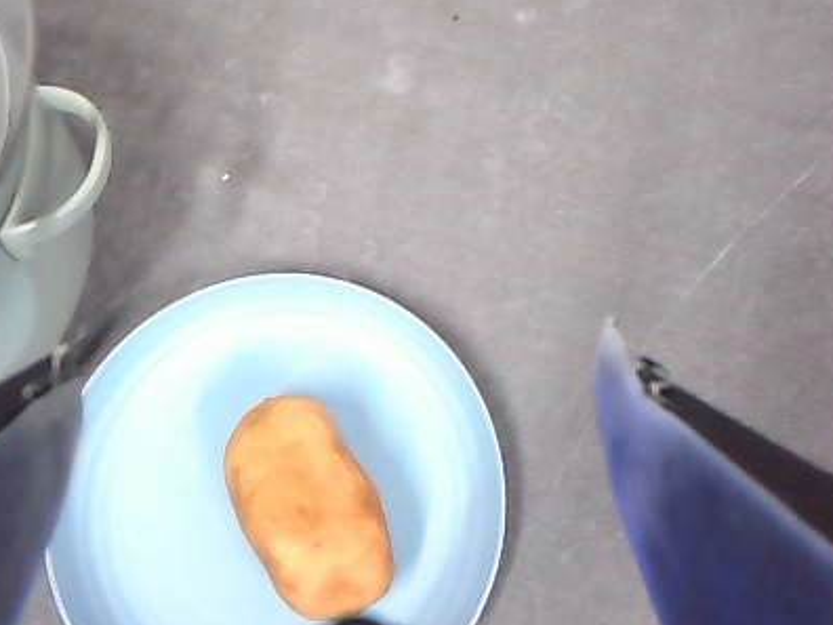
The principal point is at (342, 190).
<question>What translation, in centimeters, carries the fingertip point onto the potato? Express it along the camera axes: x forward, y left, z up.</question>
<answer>(24.6, 1.5, -9.8)</answer>
